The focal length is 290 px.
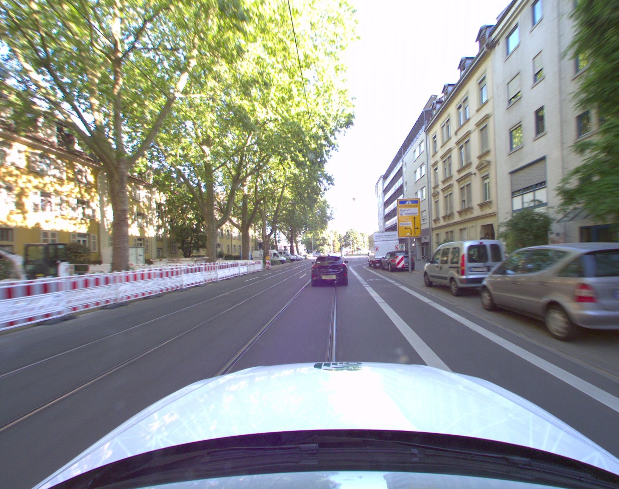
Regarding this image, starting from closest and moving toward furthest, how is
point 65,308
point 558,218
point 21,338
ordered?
point 21,338, point 65,308, point 558,218

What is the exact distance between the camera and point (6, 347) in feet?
19.7

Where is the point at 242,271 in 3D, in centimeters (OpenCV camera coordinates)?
(-506, 211, 2333)

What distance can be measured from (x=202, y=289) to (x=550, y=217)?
1604 centimetres

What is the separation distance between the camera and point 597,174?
1032 cm

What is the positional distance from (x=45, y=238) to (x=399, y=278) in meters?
26.4

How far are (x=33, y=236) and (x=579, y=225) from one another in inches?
1326

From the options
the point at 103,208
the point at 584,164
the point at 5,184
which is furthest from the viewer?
the point at 103,208

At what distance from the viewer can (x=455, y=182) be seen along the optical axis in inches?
971

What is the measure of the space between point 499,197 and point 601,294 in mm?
16103

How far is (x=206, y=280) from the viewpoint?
17.2 meters

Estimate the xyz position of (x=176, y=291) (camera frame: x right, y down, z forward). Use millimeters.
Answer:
(-6044, 2170, 14158)

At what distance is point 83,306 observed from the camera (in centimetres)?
919

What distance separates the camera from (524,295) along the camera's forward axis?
17.9 feet

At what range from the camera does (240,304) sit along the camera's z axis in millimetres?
9314

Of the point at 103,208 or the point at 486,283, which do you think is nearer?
the point at 486,283

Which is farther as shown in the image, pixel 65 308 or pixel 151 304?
pixel 151 304

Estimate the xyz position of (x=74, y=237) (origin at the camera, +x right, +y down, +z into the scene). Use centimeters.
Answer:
(-1963, -54, 2664)

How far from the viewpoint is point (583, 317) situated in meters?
4.16

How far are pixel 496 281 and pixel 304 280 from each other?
36.4 ft

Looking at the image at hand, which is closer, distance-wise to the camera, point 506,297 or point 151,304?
point 506,297

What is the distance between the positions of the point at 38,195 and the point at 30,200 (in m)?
0.67

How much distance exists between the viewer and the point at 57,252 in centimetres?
1561
